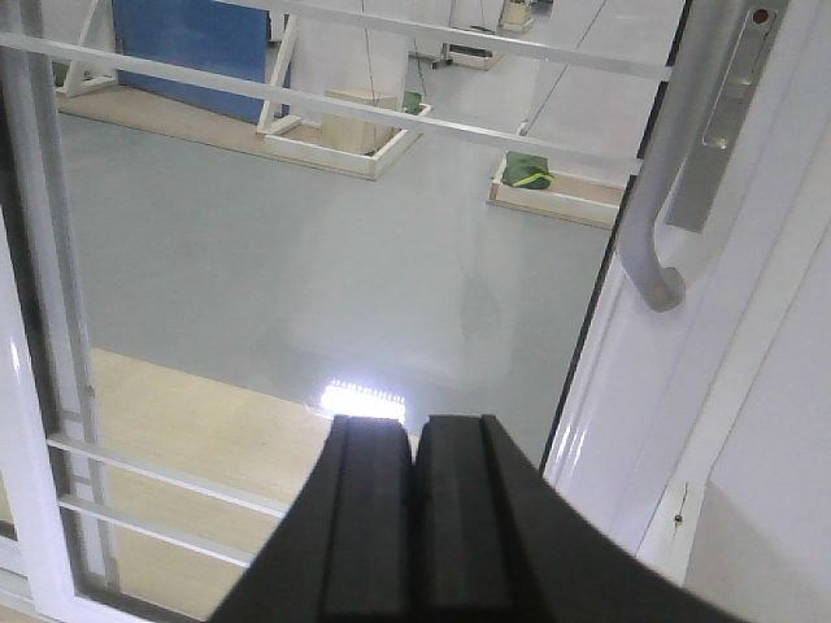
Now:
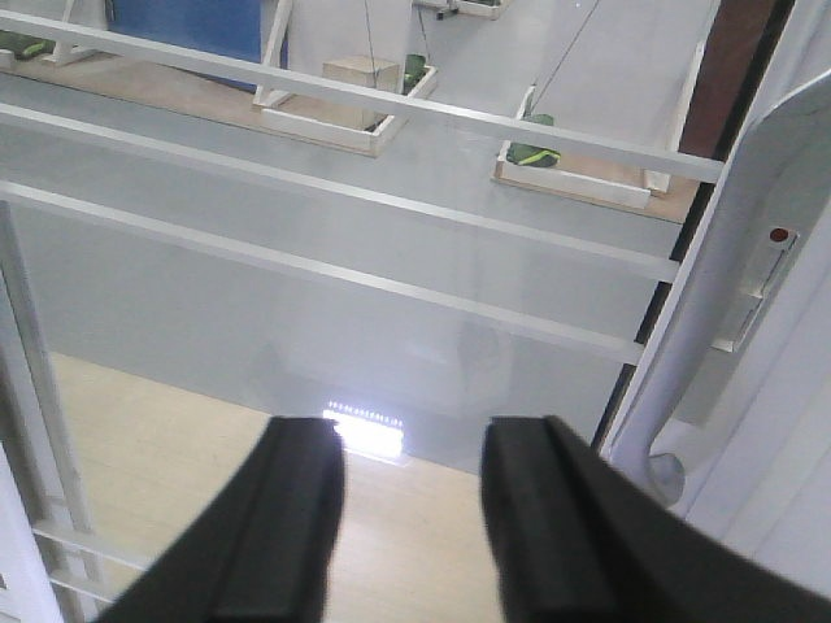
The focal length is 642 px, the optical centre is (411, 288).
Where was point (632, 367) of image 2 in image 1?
[633, 183]
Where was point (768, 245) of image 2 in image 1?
[750, 29]
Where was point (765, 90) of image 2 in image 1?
out of view
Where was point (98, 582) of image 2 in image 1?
[102, 504]
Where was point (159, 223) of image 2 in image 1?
[195, 73]
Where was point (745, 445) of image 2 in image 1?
[739, 250]
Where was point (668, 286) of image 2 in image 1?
[663, 90]
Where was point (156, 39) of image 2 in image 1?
out of view
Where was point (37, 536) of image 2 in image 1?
[49, 452]
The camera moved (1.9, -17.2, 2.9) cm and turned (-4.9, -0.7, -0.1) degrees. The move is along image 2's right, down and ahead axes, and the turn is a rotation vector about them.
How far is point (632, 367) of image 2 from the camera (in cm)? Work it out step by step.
In image 1: (633, 183)
Lens distortion: small
With the camera's turn undone = (633, 183) rotated by (4.9, 0.7, 0.1) degrees = (646, 125)
Shift in y = 125 − 367 = -242 px
Pixels from centre = 125 − 288 = -163 px
Depth = (focal length × move down − pixels from centre × move ahead) / shift = (642 × (-17.2) − (-163) × 2.9) / (-242) = (-11042.4 − (-472.7)) / (-242) = -10569.7 / (-242) = 43.7 cm
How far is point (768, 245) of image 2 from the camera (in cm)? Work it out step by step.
In image 1: (750, 29)
Lens distortion: small
With the camera's turn undone = (750, 29) rotated by (4.9, 0.7, 0.1) degrees = (774, -39)
Shift in y = -39 − 245 = -284 px
Pixels from centre = -39 − 288 = -327 px
Depth = (focal length × move down − pixels from centre × move ahead) / shift = (642 × (-17.2) − (-327) × 2.9) / (-284) = (-11042.4 − (-948.3)) / (-284) = -10094.1 / (-284) = 35.5 cm
